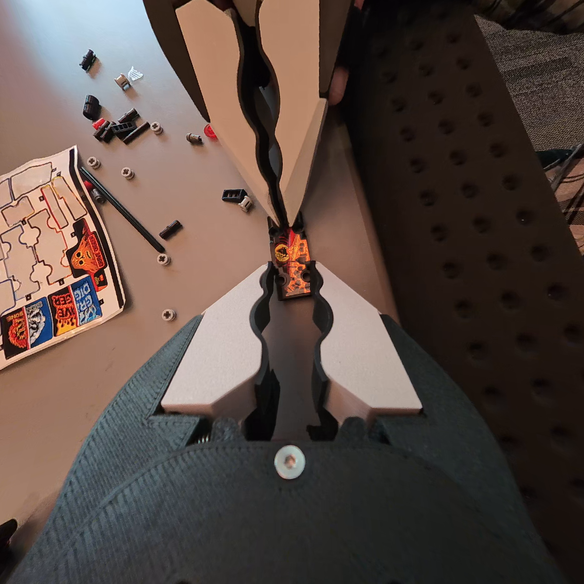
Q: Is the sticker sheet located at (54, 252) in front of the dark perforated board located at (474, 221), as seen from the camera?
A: No.
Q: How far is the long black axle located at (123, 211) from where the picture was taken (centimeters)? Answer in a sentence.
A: The depth of the long black axle located at (123, 211) is 17.3 centimeters.
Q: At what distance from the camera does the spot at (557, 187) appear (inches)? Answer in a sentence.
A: Along the camera's viewing axis, the spot at (557, 187) is 8.3 inches out.
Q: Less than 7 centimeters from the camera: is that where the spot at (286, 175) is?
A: No.
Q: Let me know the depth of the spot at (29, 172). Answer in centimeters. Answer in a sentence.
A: In camera coordinates, the spot at (29, 172) has a depth of 18.6 centimeters.
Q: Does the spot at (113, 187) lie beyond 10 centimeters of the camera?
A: Yes.
